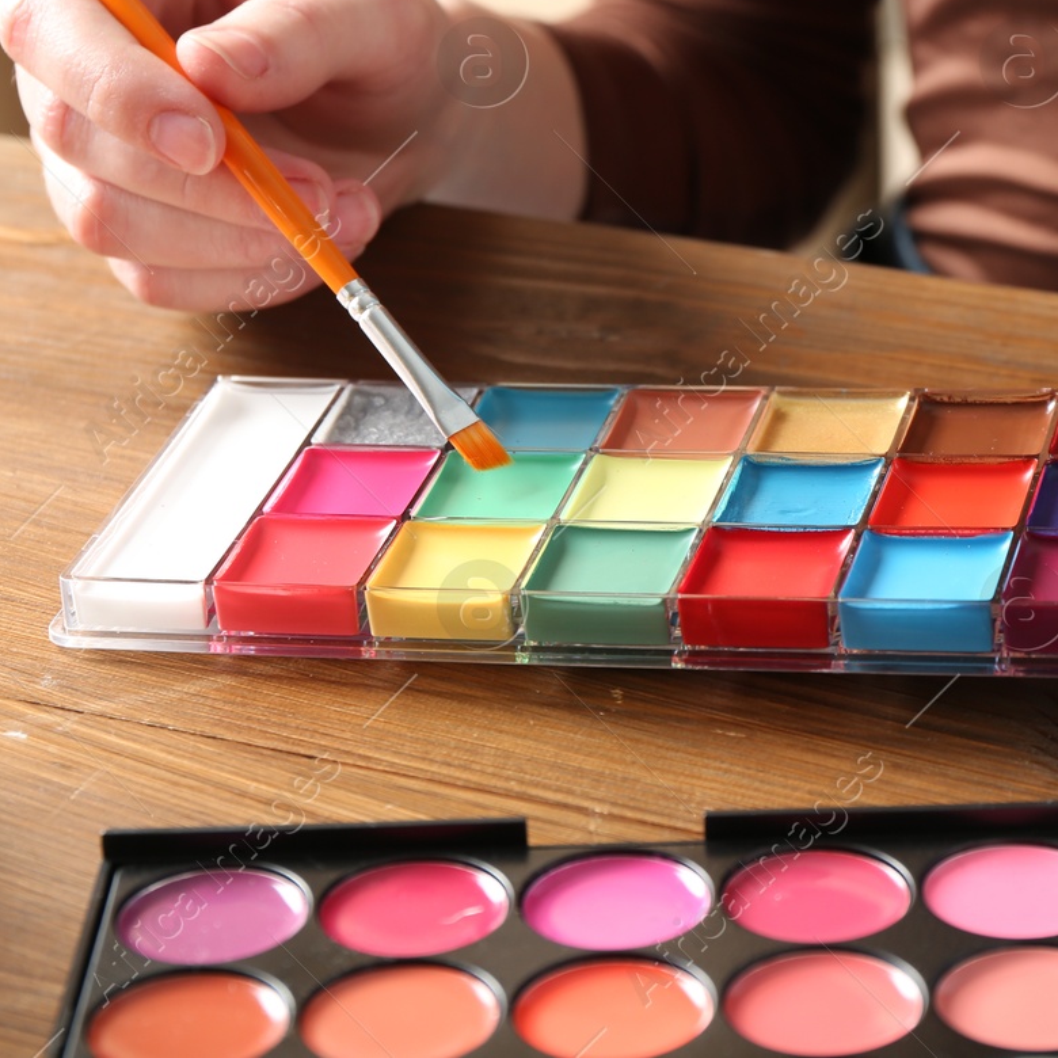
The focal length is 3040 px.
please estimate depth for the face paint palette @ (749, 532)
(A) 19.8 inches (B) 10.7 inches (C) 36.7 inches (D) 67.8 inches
A
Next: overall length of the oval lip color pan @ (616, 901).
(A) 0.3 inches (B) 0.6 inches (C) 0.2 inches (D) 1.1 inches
D
